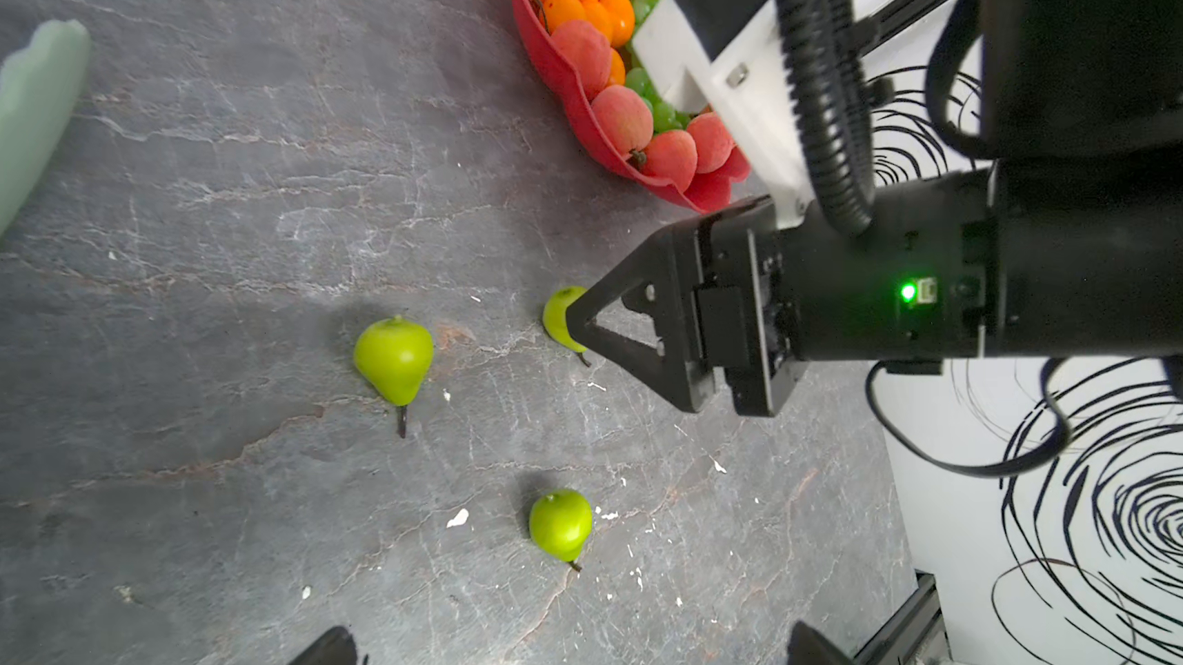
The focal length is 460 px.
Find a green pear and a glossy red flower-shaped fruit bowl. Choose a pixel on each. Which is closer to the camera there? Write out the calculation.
Green pear: pixel (561, 512), depth: about 22.4 cm
Glossy red flower-shaped fruit bowl: pixel (552, 63), depth: about 26.5 cm
Compare the depths: 22.4 < 26.5
Closer to the camera: green pear
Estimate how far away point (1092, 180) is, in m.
0.12
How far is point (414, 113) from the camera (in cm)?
24.4
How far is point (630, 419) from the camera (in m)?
0.30
